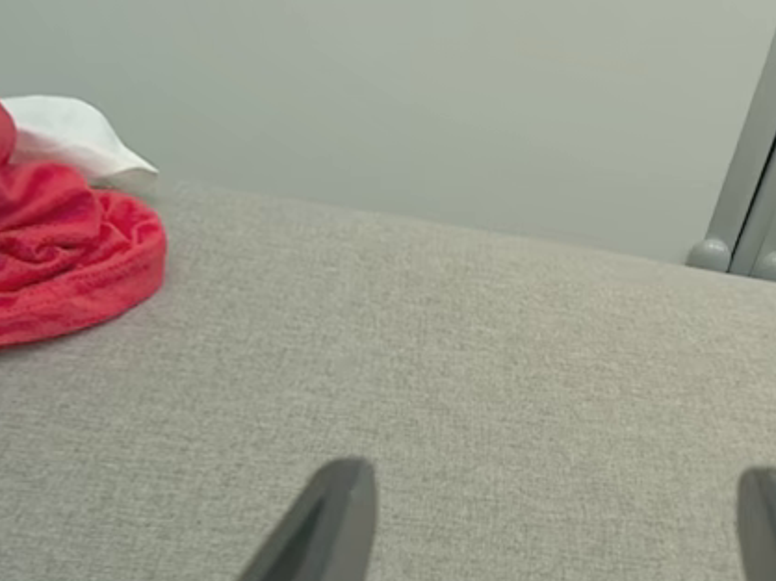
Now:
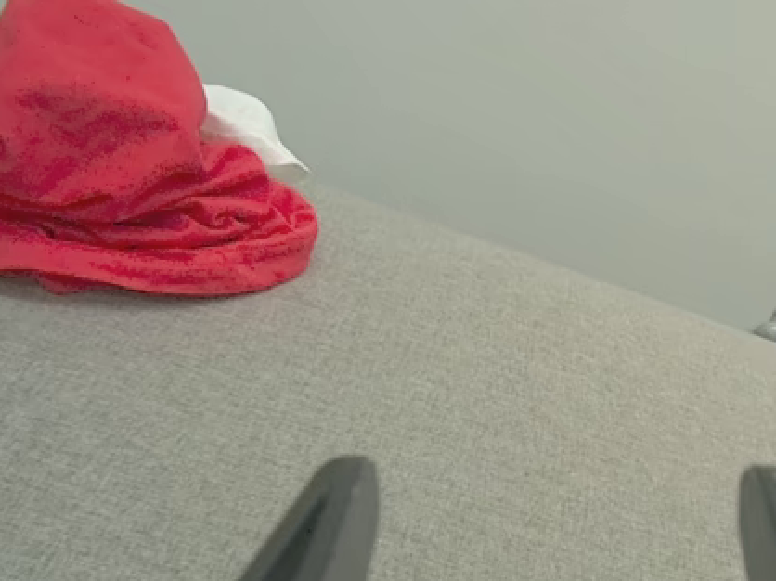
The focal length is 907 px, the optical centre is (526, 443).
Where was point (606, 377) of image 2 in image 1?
[510, 348]
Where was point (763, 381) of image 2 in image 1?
[688, 319]
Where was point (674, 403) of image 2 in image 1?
[588, 364]
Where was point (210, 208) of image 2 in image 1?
[28, 241]
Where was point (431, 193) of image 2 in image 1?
[328, 163]
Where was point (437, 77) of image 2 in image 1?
[309, 37]
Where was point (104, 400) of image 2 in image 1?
out of view
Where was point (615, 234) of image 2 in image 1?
[528, 174]
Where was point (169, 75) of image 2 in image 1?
out of view
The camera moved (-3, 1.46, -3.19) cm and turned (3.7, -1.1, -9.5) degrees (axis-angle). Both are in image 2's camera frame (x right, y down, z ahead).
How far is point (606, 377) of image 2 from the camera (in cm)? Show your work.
In image 1: (510, 348)
Lens distortion: small
Without the rotation = (510, 348) rotated by (-3.7, 1.1, 9.5) degrees = (538, 407)
Disparity in x = 538 - 606 = -68 px
Pixels from centre = 538 - 526 = 12 px
Depth = (focal length * move right - pixels from centre * move ahead) / disparity = (907 * (-3) - 12 * (-3.19)) / (-68) = (-2721 - (-38.28)) / (-68) = -2682.72 / (-68) = 39.5 cm
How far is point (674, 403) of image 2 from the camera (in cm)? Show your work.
In image 1: (588, 364)
Lens distortion: small
Without the rotation = (588, 364) rotated by (-3.7, 1.1, 9.5) degrees = (613, 435)
Disparity in x = 613 - 674 = -61 px
Pixels from centre = 613 - 526 = 87 px
Depth = (focal length * move right - pixels from centre * move ahead) / disparity = (907 * (-3) - 87 * (-3.19)) / (-61) = (-2721 - (-277.53)) / (-61) = -2443.47 / (-61) = 40.1 cm
